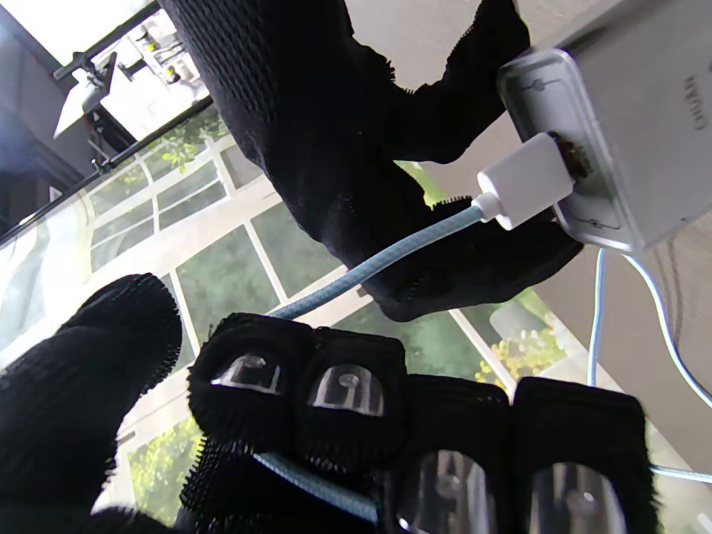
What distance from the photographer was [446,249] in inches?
4.96

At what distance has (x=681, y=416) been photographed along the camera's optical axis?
1.087 ft

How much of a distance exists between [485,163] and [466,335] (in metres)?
0.218

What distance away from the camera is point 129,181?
1.019 m

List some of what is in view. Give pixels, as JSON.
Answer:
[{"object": "blue cable", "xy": [383, 259]}]

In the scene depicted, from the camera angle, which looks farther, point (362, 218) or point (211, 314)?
point (211, 314)

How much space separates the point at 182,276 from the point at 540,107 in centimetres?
77.8

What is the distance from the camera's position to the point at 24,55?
3.129 metres

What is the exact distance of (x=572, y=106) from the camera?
100mm

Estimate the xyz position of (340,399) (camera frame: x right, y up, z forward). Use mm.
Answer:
(-3, -21, 65)

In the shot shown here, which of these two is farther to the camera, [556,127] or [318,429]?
[556,127]

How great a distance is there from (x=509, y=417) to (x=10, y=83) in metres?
4.170

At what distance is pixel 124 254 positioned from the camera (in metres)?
0.874

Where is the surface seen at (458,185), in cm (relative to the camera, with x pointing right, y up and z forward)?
(13.4, 10.6, 54.5)

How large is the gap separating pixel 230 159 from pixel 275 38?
0.889 meters

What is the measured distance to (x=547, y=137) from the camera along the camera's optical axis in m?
0.108

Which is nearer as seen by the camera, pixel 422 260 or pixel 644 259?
pixel 422 260

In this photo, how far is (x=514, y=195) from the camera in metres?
0.108
